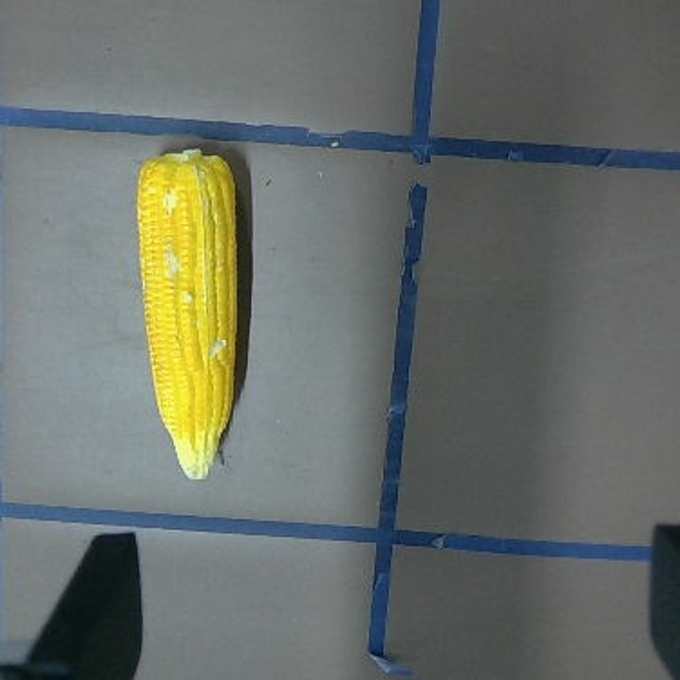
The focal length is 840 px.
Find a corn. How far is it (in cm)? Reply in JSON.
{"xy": [187, 246], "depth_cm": 42.5}
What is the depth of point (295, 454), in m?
0.500
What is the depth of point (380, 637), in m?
0.523
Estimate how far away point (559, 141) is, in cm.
46.1
